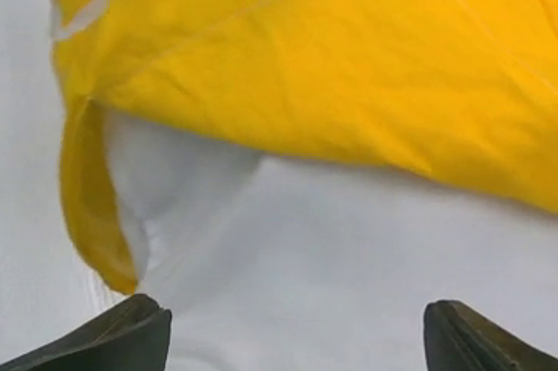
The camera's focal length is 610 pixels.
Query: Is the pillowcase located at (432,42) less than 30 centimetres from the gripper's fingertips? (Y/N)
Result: Y
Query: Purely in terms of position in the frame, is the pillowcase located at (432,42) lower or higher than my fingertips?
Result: higher
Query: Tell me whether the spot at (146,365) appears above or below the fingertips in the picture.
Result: below
